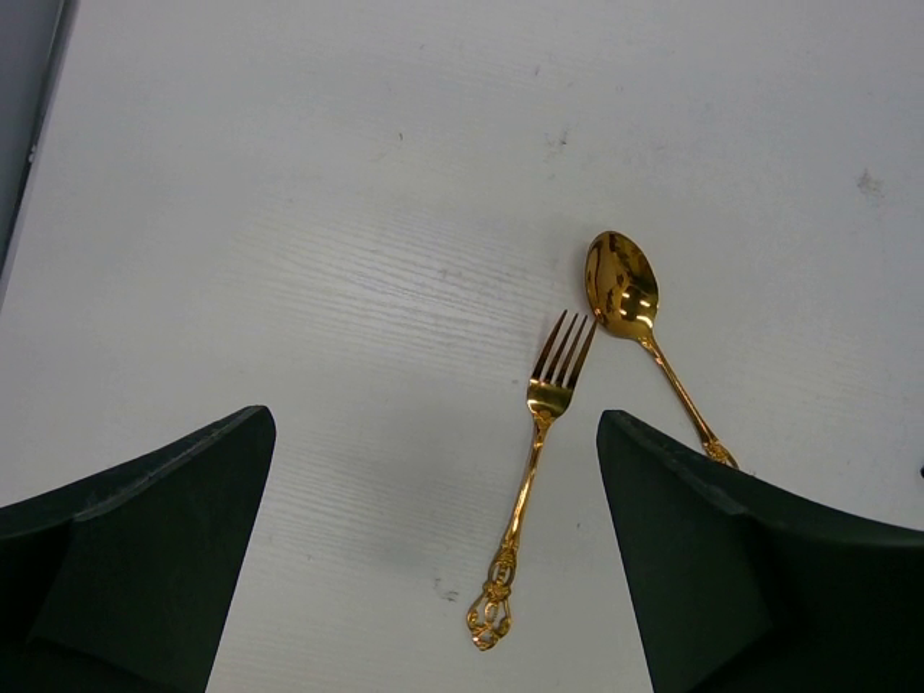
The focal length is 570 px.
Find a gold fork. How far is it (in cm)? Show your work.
Position in the image: (550, 390)
Endpoints: (478, 649), (573, 316)
Span in the image = sqrt((573 - 478)**2 + (649 - 316)**2) = 346 px
Physical span ~ 20.2 cm
Depth = focal length * physical span / span in the image = 570 * 20.2 / 346 = 33.3 cm
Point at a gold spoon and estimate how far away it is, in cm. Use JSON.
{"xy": [621, 282], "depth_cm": 30.8}
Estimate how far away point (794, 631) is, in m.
0.07
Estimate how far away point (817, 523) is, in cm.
7.3
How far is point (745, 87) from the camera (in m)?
0.34
